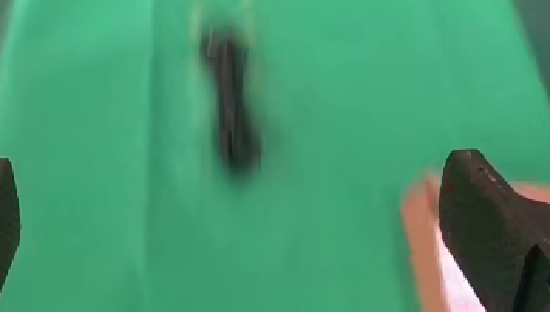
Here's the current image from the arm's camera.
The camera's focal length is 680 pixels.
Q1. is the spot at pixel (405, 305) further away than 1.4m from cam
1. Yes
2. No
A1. 2. No

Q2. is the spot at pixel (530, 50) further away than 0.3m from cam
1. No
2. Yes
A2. 2. Yes

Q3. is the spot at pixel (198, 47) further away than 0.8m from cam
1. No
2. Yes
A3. 1. No

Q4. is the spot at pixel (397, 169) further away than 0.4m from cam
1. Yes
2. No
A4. 1. Yes

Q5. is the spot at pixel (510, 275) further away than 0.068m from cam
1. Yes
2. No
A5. 1. Yes

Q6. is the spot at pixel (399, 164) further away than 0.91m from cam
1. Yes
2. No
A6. 2. No

